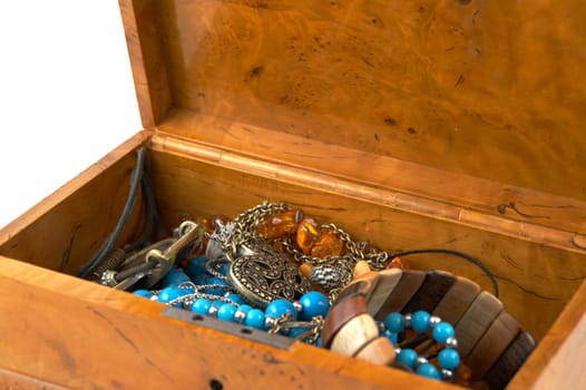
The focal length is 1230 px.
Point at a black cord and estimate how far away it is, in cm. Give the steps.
Location: (120, 221)
Opposite edges: (87, 276), (145, 149)
Size in pixels = sqrt((145 - 87)^2 + (276 - 149)^2) = 140 px
Physical size ≈ 6.2 cm
Distance = focal length * physical size / size in pixels = 1230 * 6.2 / 140 = 54.5 cm
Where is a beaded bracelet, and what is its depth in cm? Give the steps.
Location: (438, 337)
Opposite edges: (389, 314), (456, 369)
Size in pixels = sqrt((456 - 389)^2 + (369 - 314)^2) = 87 px
Physical size ≈ 3.2 cm
Distance = focal length * physical size / size in pixels = 1230 * 3.2 / 87 = 45.2 cm
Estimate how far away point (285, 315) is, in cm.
48.5
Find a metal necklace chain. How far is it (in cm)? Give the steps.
Location: (341, 262)
Opposite edges: (232, 223), (386, 264)
Size in pixels = sqrt((386 - 232)^2 + (264 - 223)^2) = 159 px
Physical size ≈ 7.2 cm
Distance = focal length * physical size / size in pixels = 1230 * 7.2 / 159 = 55.7 cm
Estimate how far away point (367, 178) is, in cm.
54.3
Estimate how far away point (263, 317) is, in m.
0.48
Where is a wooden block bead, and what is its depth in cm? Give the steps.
Location: (492, 344)
Opposite edges: (472, 379), (513, 318)
Size in pixels = sqrt((513 - 472)^2 + (379 - 318)^2) = 73 px
Physical size ≈ 2.7 cm
Distance = focal length * physical size / size in pixels = 1230 * 2.7 / 73 = 45.5 cm
